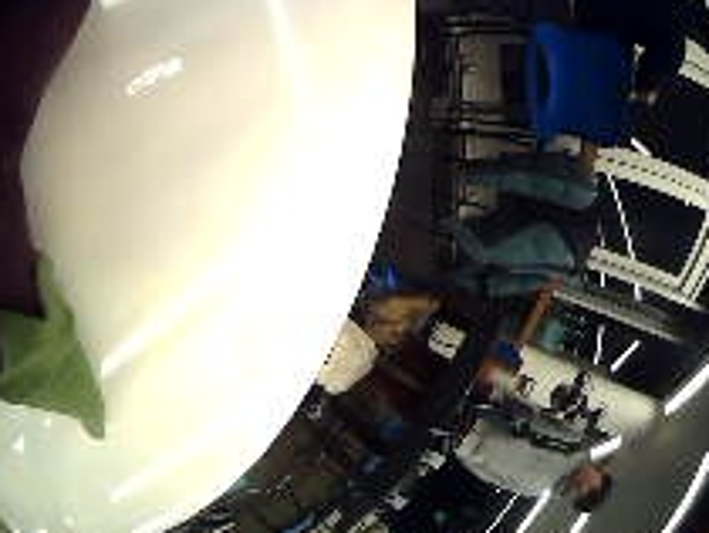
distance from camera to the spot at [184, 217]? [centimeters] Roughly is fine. 9
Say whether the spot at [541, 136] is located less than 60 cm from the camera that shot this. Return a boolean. False
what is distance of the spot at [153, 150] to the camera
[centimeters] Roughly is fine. 7
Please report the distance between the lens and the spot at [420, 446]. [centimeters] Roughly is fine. 77
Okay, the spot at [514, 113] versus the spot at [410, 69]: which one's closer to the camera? spot at [410, 69]
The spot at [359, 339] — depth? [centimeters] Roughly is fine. 119
